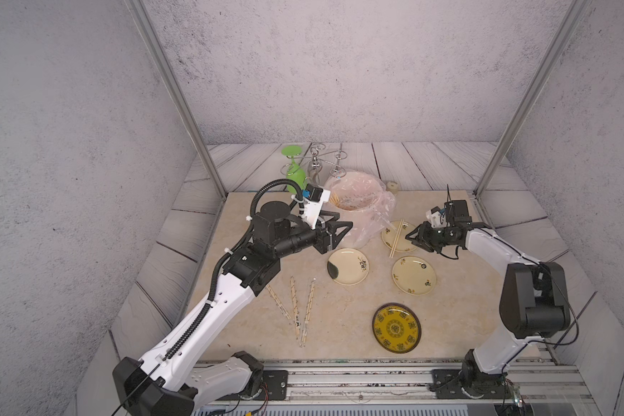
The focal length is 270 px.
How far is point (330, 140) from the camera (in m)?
1.075
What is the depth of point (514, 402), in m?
0.720
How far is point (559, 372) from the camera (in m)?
0.777
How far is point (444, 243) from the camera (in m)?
0.806
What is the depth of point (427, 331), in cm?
83.9
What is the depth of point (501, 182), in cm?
112.0
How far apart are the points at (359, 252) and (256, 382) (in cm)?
52.2
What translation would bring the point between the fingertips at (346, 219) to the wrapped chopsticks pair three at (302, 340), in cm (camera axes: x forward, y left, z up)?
16.6, 12.6, -37.4
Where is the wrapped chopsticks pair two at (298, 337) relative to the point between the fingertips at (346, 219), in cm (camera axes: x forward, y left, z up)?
17.2, 14.1, -36.6
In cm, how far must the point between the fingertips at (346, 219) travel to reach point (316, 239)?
10.3
